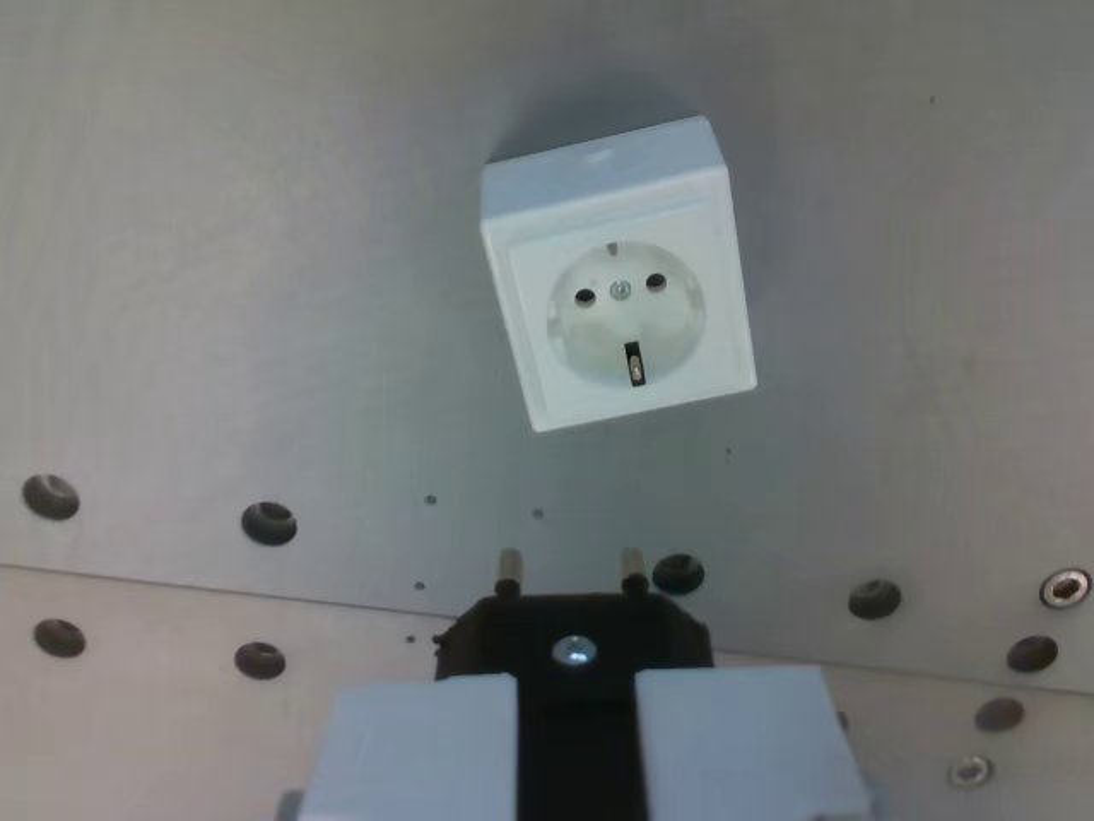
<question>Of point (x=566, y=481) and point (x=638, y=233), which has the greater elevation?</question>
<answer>Point (x=638, y=233).</answer>
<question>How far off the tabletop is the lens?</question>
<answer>288 mm.</answer>
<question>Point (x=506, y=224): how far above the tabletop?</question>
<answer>48 mm.</answer>
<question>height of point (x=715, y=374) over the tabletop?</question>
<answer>50 mm.</answer>
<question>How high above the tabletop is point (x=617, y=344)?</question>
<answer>36 mm.</answer>
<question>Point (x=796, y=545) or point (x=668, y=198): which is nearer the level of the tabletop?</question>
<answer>Point (x=796, y=545).</answer>
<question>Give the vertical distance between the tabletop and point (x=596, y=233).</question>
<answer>51 mm.</answer>
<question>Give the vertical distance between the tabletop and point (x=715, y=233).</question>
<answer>50 mm.</answer>
